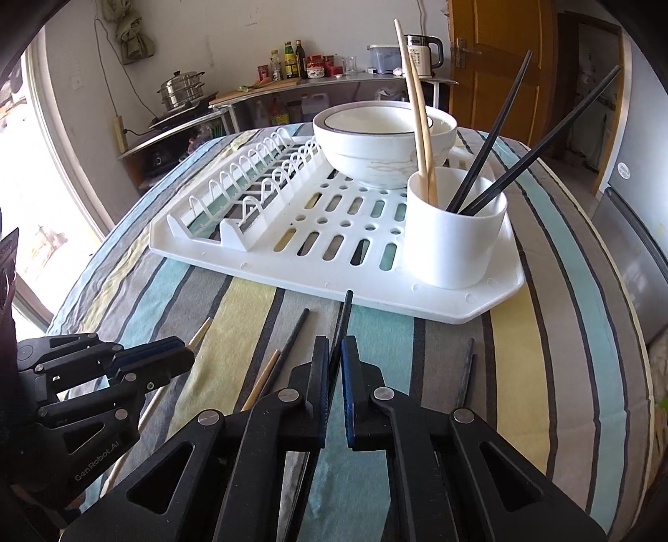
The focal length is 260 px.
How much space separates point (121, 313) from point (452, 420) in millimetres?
288

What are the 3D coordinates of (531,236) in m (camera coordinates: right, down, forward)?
(0.207, -0.046, 0.205)

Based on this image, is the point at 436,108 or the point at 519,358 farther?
the point at 436,108

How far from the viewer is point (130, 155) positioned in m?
1.014

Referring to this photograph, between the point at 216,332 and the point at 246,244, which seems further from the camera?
the point at 246,244

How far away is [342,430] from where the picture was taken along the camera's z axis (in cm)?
12.7

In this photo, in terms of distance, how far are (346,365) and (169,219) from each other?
235mm

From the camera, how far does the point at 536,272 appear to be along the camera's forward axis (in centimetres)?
17.7

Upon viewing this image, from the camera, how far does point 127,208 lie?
3.654 feet

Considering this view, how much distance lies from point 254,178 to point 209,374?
254mm

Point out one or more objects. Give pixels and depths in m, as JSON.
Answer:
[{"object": "white cup", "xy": [455, 234], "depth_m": 0.131}, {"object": "black chopstick", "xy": [345, 310], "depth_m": 0.142}]

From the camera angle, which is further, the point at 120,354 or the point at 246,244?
the point at 246,244

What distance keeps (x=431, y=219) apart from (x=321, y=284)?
0.086m

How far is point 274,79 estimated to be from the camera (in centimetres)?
115.2

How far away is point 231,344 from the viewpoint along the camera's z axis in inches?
6.66

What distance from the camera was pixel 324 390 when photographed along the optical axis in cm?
8.2

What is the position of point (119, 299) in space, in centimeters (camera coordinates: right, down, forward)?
(-23.5, 2.2, 21.1)

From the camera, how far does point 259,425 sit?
0.064m
